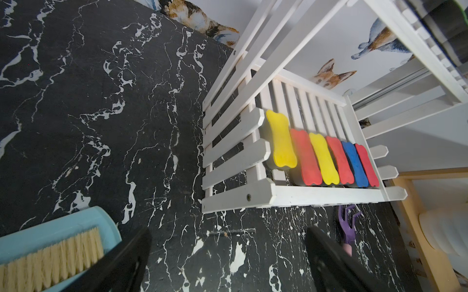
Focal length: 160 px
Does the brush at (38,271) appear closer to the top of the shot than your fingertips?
no
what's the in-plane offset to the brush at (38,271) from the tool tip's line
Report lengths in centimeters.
left by 19.5 cm; down by 9.7 cm
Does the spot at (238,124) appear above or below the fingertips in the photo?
above
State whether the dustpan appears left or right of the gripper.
left
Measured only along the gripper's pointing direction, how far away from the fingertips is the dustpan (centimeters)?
5.7 cm
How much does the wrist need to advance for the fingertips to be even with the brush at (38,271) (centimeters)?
3.1 cm
